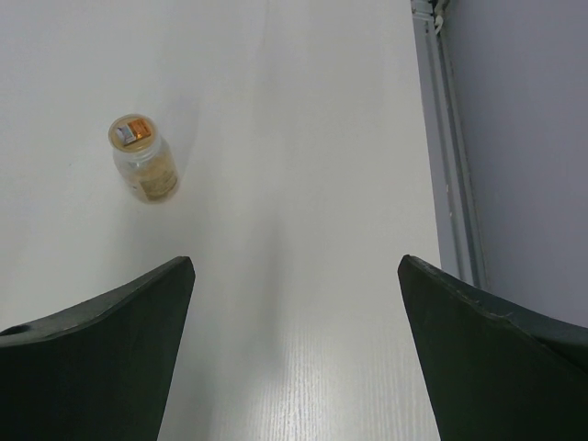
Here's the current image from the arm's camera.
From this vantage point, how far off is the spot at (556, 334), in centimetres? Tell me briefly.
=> Maybe 6.9 centimetres.
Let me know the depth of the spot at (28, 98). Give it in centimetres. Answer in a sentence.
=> The spot at (28, 98) sits about 39.5 centimetres away.
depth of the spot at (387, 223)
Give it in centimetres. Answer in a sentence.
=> It's 40.6 centimetres away.
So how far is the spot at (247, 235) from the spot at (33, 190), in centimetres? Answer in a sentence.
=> That's roughly 22.2 centimetres.
